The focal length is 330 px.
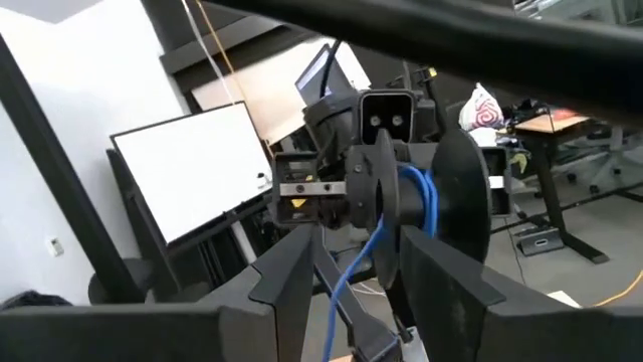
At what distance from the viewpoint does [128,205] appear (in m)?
2.459

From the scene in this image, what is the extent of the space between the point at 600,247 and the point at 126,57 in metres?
3.923

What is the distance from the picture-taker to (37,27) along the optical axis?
2579mm

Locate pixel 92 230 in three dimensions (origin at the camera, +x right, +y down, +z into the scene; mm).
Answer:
(-385, 80, 527)

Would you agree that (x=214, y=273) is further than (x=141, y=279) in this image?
Yes

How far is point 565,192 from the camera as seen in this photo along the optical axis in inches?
108.24

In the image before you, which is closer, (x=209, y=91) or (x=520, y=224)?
(x=520, y=224)

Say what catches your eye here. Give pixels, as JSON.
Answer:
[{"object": "falling cord", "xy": [351, 266]}]

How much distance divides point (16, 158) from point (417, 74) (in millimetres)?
2653

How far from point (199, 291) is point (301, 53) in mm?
2284

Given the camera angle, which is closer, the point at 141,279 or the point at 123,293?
the point at 123,293

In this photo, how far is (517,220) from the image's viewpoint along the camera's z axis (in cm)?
258.6

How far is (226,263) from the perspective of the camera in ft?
9.515

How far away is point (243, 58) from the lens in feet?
10.290

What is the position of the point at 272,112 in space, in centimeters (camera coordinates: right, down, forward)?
(-54.3, -69.1, 321.6)

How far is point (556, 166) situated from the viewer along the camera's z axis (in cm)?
309.2

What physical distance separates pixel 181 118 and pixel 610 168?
3594 mm

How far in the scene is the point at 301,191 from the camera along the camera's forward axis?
0.799 ft
